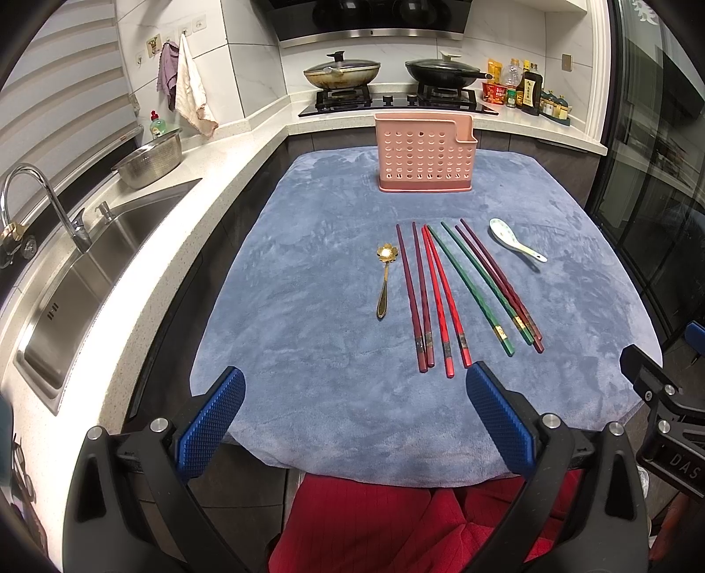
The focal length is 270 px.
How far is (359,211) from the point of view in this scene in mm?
457

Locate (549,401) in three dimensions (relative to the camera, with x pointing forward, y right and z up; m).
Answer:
(0.211, 0.206, -0.120)

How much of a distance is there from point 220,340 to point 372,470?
0.24 m

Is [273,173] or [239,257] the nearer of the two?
[239,257]

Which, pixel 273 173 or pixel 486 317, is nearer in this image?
pixel 486 317

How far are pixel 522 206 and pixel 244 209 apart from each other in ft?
1.95

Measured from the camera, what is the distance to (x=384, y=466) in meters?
0.22

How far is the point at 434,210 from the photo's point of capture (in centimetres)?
44.2

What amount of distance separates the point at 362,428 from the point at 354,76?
3.570ft

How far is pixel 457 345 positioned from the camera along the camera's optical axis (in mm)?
276

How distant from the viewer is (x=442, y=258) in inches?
14.34

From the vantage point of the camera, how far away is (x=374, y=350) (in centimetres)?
28.5

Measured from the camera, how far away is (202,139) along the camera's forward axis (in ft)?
2.58

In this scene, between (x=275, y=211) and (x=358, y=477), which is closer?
(x=358, y=477)

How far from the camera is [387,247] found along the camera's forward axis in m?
0.38

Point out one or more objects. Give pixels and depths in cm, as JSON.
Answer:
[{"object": "chopsticks", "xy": [445, 295], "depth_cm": 32.0}, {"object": "gold spoon", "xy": [383, 282], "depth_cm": 34.6}]

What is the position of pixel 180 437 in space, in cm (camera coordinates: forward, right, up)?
(6.0, -5.2, -4.6)

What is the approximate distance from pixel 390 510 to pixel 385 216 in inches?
16.48
